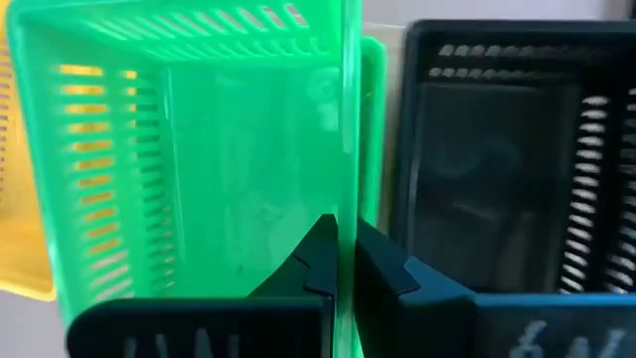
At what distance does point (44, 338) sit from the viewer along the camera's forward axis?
304 mm

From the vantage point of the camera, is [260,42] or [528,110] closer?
[260,42]

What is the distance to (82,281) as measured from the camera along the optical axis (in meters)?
0.129

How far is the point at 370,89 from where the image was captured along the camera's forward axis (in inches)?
6.30

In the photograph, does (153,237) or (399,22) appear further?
(399,22)

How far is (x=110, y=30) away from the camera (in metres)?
0.125

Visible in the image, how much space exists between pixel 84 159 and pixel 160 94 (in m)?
0.053

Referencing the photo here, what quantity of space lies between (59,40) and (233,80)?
0.226ft

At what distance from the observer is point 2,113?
240 millimetres

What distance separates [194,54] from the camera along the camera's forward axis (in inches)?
6.09

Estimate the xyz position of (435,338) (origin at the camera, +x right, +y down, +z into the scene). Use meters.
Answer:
(0.017, 0.023, 0.047)

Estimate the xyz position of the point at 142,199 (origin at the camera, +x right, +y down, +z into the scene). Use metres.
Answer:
(-0.088, 0.010, 0.159)

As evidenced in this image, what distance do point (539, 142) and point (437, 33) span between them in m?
0.109

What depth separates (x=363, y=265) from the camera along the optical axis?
0.261 ft

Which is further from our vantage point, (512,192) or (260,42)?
(512,192)

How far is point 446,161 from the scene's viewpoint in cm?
21.1

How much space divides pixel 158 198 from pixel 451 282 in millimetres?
154

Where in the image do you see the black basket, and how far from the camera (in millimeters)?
[507, 149], 207 millimeters
